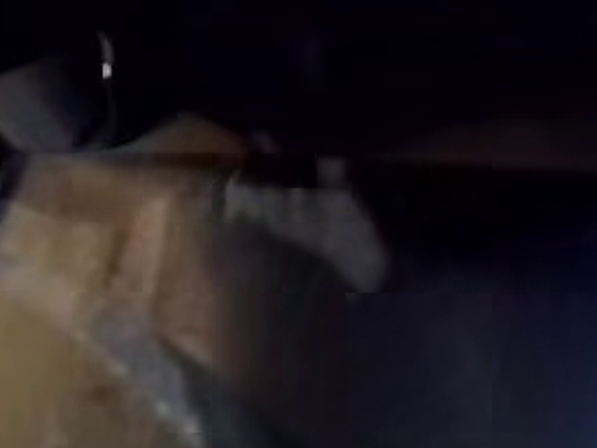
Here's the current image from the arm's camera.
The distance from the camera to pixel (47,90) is 0.08 m.
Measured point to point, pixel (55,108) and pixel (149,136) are 0.04 m apart.
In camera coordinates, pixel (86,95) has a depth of 0.08 m.
